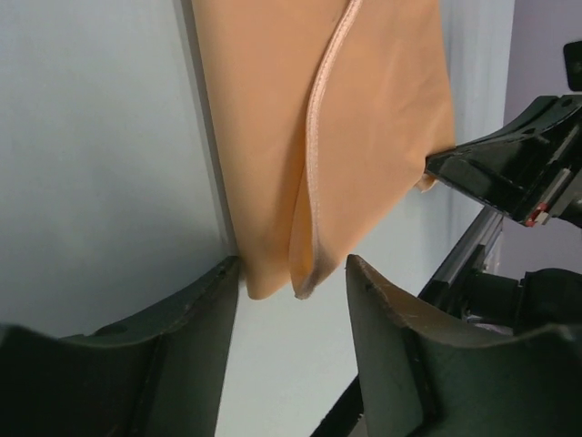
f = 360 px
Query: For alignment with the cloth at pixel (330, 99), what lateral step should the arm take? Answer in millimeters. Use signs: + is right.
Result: 20
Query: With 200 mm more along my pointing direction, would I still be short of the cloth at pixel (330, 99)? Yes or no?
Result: No.
